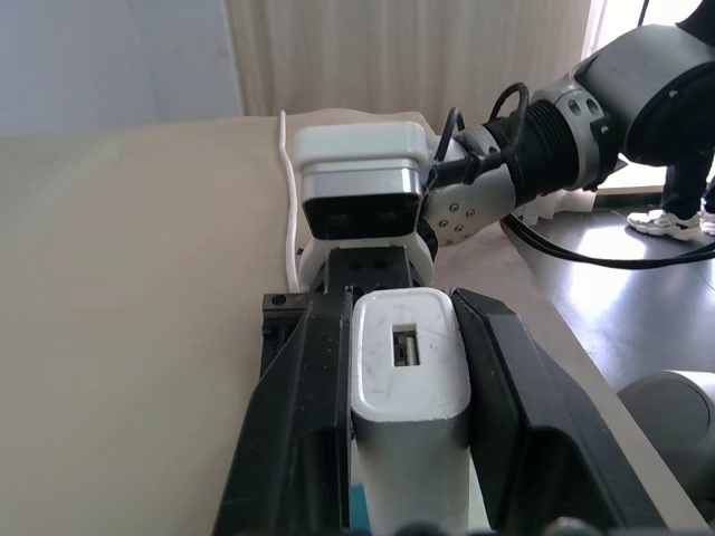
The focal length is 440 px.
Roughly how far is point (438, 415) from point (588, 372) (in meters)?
0.18

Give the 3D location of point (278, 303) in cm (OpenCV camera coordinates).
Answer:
(-3.5, 1.6, 20.3)

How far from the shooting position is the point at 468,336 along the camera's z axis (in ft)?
0.27

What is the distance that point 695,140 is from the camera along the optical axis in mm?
240

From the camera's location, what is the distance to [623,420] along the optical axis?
0.19 metres

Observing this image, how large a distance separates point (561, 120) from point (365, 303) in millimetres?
211

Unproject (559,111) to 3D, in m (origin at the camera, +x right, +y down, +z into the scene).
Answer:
(0.114, -0.089, 0.248)

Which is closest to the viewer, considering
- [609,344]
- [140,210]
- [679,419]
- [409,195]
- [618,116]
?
[409,195]

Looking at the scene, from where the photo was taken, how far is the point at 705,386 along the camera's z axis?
0.983 ft

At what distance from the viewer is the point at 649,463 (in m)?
0.17

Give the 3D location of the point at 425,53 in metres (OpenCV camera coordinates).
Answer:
(0.229, -0.715, 1.461)

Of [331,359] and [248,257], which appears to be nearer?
[331,359]

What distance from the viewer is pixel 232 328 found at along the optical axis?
24.9cm

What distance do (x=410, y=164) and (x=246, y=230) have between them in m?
0.22

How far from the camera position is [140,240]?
0.34 meters

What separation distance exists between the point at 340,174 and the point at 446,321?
76mm

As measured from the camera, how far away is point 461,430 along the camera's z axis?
0.07 meters

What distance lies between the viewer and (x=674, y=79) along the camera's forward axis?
0.739ft

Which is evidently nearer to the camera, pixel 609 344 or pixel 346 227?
pixel 346 227

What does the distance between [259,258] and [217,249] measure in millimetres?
37

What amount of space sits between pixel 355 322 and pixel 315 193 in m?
0.07

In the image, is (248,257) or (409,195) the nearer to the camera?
(409,195)

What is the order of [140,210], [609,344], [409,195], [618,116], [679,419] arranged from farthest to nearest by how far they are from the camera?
[609,344]
[140,210]
[679,419]
[618,116]
[409,195]
